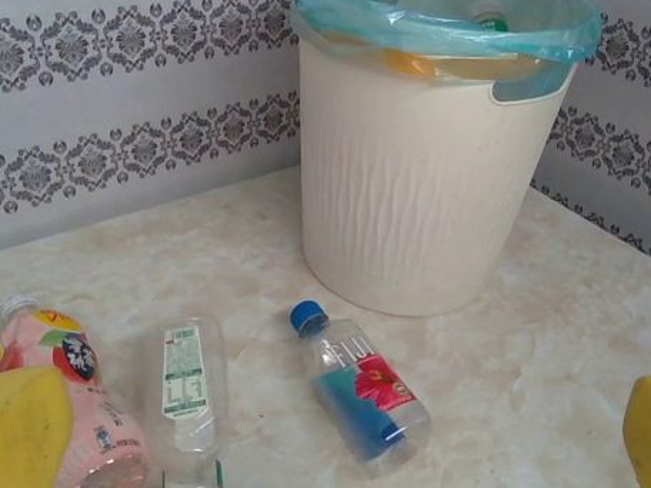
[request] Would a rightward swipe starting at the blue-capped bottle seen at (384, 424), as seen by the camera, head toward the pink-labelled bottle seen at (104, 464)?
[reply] no
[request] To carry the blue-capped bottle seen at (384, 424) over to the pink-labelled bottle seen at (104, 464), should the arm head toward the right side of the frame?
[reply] no
